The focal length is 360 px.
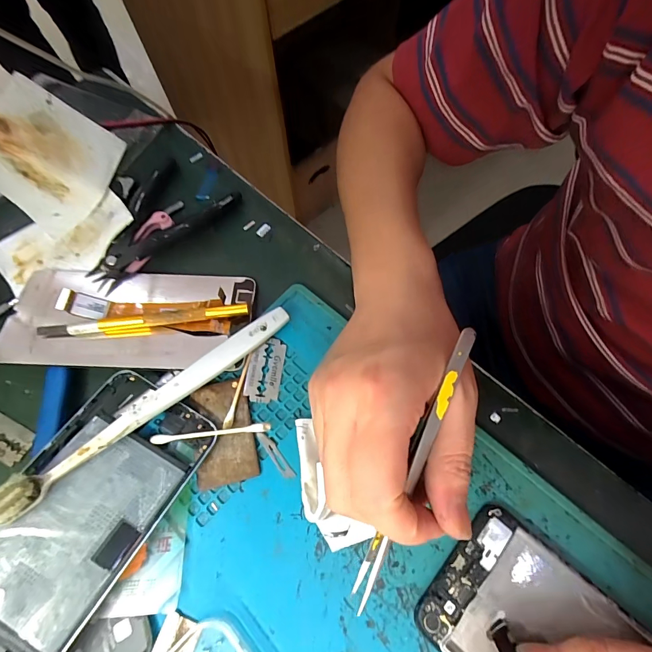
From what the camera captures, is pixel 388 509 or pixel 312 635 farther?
pixel 312 635

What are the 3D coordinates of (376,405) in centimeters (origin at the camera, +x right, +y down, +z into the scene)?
(2.1, 3.3, 14.9)

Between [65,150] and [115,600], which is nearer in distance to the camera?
[115,600]

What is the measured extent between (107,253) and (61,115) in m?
0.108

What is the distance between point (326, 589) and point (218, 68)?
39.68 inches

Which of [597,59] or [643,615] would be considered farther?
[597,59]

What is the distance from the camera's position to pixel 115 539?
0.613ft

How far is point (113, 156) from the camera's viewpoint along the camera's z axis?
0.285 meters

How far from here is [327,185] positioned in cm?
114.9

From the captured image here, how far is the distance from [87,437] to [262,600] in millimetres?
134

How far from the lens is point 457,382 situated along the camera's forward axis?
0.167 m

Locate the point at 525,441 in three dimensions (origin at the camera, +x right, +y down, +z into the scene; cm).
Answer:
(12.0, 7.0, 21.5)

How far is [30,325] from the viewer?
0.772 ft

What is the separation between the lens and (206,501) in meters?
0.209

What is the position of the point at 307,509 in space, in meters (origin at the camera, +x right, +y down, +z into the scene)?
(-0.010, 0.097, 0.189)

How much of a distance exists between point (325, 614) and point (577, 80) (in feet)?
1.106

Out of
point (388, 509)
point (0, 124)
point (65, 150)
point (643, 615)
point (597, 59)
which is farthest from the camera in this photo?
point (65, 150)

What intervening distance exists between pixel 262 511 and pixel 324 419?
8.0cm

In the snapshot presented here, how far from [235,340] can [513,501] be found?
0.619ft

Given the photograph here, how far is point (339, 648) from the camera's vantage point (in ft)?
0.593

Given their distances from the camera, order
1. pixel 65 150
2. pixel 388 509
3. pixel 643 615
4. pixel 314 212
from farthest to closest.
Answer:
pixel 314 212
pixel 65 150
pixel 643 615
pixel 388 509

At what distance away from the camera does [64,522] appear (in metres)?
0.186

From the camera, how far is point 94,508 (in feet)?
0.629
